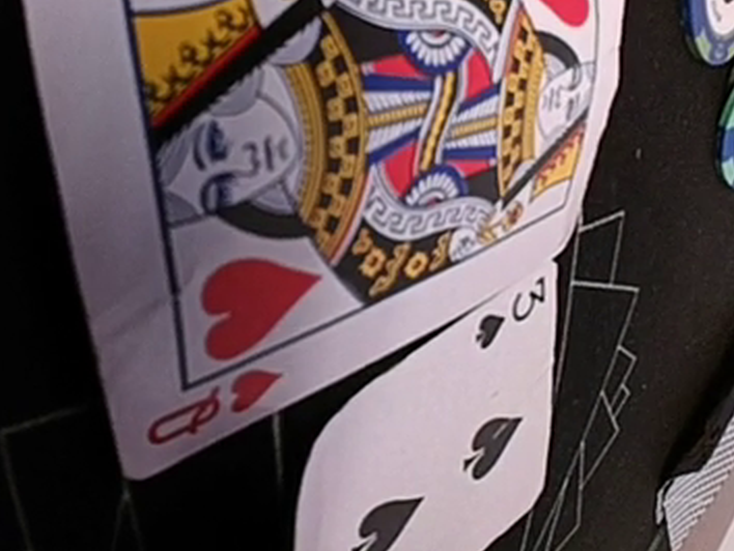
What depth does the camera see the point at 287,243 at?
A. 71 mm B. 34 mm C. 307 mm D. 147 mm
A.
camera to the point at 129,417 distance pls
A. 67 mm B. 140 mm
A.
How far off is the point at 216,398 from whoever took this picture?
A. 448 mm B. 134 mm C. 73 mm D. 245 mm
C.
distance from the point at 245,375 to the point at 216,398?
4 mm
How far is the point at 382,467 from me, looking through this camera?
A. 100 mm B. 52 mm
A.
